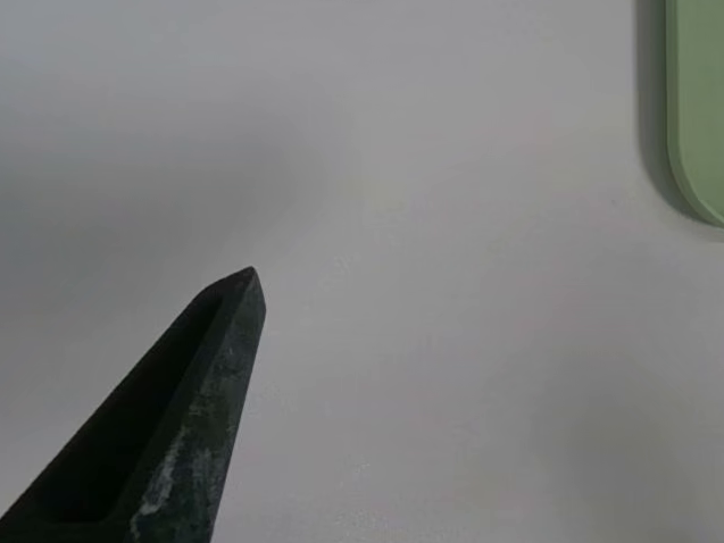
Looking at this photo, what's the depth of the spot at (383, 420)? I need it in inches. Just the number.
9.6

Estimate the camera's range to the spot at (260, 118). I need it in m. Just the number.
0.239

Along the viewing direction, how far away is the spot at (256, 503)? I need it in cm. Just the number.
23.8

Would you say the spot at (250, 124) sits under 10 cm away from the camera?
No.

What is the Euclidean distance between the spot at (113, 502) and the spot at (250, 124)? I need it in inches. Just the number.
6.8

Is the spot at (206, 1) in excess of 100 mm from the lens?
Yes.

